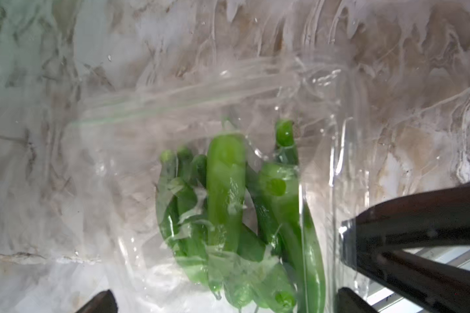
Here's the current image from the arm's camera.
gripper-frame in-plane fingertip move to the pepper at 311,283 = Right: 49 millimetres; down: 22 millimetres
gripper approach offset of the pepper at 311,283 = 25 millimetres
